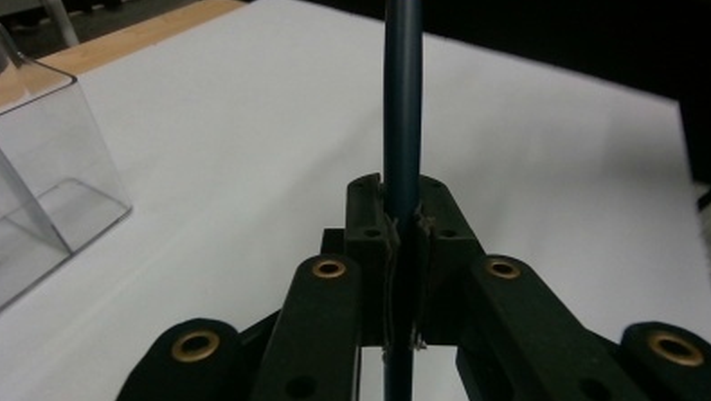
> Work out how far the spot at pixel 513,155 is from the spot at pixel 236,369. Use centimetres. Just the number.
30.0
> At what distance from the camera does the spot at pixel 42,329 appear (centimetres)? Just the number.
18.2
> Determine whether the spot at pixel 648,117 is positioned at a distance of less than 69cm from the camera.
Yes.
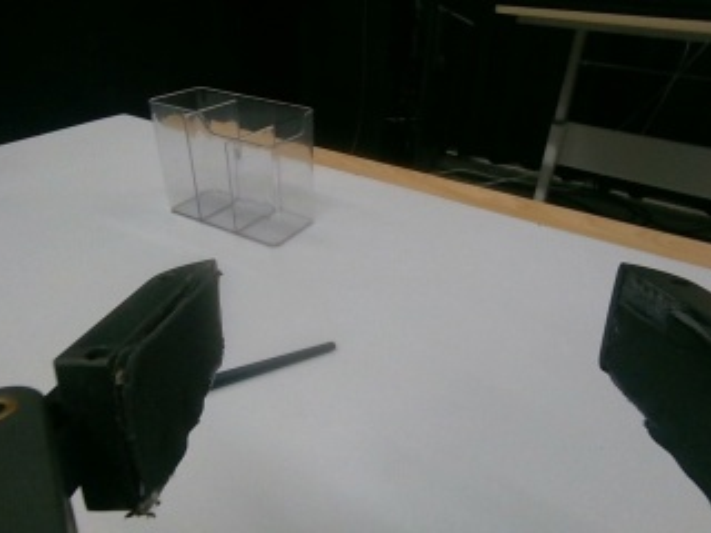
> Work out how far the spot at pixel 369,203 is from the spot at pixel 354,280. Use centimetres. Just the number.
13.7
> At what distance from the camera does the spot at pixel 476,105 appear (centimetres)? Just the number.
211.0
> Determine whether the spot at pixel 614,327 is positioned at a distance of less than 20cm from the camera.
Yes.
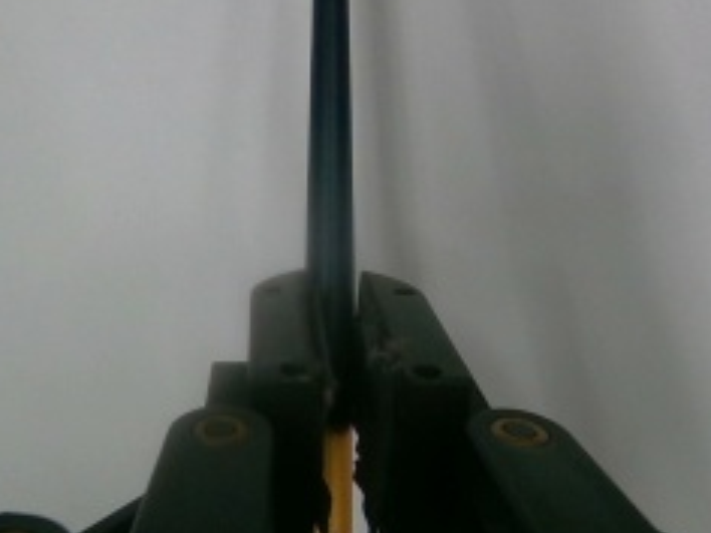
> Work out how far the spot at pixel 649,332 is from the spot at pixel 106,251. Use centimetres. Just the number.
12.6
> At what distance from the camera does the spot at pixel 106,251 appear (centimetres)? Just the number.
14.6
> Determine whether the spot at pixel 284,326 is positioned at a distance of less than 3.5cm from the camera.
No.
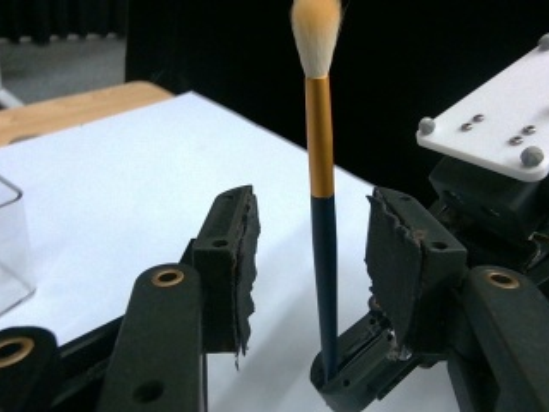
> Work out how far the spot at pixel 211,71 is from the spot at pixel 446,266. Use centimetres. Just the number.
140.3
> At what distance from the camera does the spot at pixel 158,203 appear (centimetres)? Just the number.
36.8
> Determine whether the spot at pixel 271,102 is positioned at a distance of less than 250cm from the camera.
Yes.
